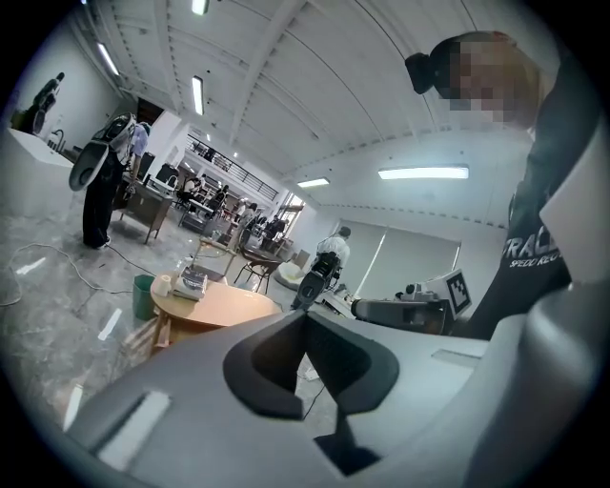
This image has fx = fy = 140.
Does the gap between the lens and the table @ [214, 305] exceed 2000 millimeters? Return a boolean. False
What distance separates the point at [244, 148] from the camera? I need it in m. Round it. Approximately 3.67 meters
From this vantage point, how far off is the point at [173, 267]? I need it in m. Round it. Approximately 1.54 meters
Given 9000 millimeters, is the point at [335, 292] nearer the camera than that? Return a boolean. True
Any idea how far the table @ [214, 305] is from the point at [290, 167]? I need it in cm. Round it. Approximately 396 centimeters
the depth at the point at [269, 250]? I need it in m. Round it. Approximately 5.09 meters
